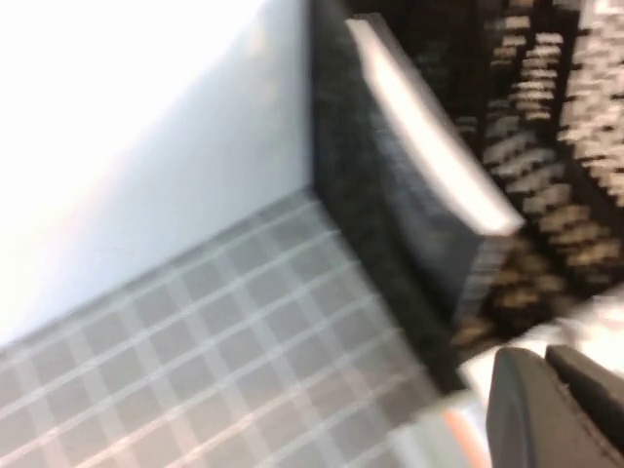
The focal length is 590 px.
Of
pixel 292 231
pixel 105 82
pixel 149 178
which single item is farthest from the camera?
pixel 292 231

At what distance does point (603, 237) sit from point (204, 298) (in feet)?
1.329

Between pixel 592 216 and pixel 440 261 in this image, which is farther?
pixel 592 216

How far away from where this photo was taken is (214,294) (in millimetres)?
601

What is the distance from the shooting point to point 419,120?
380 mm

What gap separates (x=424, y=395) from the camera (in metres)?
0.546

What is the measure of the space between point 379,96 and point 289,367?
0.925 feet

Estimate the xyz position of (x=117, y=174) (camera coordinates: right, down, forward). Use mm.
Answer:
(-154, -55, 479)

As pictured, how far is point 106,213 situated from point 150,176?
2.01 inches

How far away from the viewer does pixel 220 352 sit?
0.569m

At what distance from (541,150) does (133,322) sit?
0.476m

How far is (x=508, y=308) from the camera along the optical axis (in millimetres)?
558

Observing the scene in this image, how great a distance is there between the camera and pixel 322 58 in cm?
46.1

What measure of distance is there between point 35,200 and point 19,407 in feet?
0.689

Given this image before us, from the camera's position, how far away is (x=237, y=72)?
457 mm

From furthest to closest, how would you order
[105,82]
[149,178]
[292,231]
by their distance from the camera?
[292,231] > [149,178] > [105,82]

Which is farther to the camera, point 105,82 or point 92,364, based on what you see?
point 92,364

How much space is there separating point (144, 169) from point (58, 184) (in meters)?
0.069

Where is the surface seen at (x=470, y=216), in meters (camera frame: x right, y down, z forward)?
(0.096, -0.015, 0.349)

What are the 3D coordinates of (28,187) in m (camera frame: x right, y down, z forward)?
(-0.207, -0.040, 0.440)

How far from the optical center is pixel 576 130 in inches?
27.41

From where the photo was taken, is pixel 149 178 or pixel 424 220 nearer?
pixel 424 220

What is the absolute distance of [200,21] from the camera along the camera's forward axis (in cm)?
40.4
